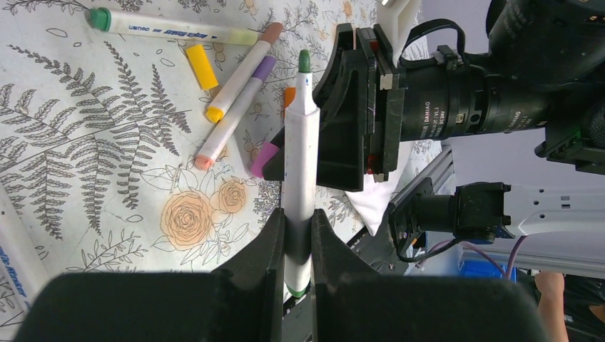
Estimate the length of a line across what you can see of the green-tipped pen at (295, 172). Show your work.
Physical span: about 1.3 cm
Edges: (283, 172), (316, 174)
Span in pixels = sqrt((316 - 283)^2 + (174 - 172)^2) = 33 px
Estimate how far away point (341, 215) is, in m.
0.368
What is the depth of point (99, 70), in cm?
17.5
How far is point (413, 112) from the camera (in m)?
0.201
